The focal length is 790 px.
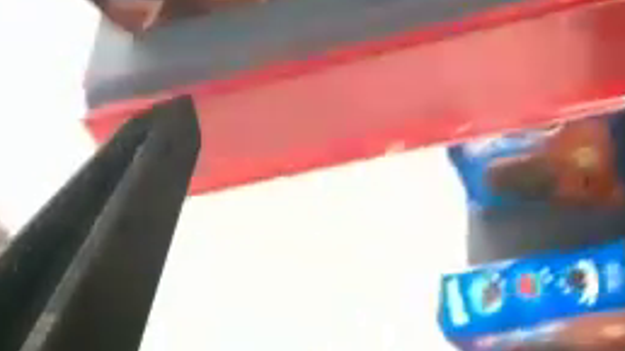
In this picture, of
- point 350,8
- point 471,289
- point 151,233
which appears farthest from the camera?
point 471,289

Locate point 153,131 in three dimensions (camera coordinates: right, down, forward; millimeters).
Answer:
(-21, -6, 114)

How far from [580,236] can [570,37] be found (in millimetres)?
323

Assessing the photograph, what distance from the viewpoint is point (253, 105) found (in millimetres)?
218

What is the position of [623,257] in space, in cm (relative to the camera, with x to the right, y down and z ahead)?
(16.1, 4.3, 39.2)

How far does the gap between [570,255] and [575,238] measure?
3.11 inches

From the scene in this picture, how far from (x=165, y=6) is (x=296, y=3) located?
1.45 inches

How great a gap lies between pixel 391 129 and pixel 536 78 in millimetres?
42

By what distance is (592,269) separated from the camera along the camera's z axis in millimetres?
398

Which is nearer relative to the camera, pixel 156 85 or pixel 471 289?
pixel 156 85

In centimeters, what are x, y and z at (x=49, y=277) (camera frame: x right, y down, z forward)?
(-2.9, 1.1, 9.4)

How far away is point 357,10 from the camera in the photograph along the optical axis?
0.208 metres

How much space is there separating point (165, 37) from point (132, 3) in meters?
0.013

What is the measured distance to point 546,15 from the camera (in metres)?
0.181

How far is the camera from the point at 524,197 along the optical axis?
49.2cm

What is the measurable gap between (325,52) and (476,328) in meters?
0.257

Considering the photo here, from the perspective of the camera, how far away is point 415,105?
206mm

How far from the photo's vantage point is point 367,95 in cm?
20.7

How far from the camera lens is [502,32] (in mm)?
186

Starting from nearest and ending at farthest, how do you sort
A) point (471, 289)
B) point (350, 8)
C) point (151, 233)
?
point (151, 233), point (350, 8), point (471, 289)

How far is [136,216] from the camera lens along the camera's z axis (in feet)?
0.343

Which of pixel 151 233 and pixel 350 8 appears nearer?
pixel 151 233

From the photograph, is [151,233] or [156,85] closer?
[151,233]
